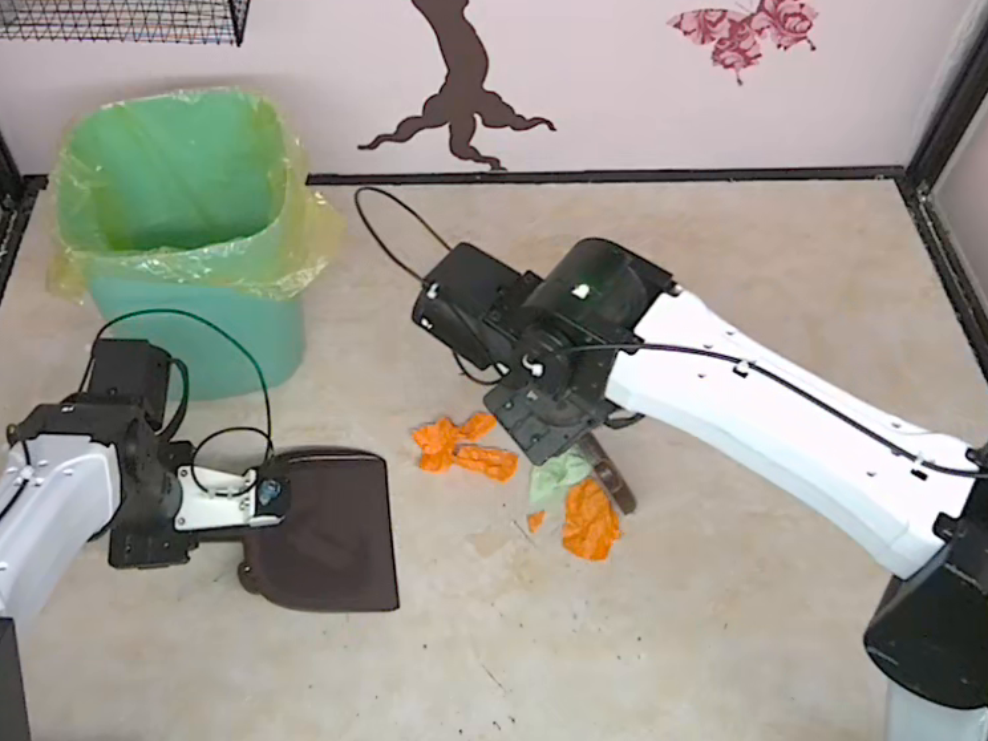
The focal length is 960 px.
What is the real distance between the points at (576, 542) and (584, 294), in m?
0.458
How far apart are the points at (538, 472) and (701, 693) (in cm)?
24.2
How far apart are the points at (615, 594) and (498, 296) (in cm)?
43.4
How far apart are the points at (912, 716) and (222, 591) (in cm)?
57.9
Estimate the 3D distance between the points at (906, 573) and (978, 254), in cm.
85.5
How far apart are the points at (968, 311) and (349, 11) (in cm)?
82.2
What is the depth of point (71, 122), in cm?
92.3
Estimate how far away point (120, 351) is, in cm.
73.0
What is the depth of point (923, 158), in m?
1.241
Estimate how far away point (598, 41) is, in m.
1.145
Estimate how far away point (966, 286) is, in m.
1.187
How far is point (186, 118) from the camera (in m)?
0.954
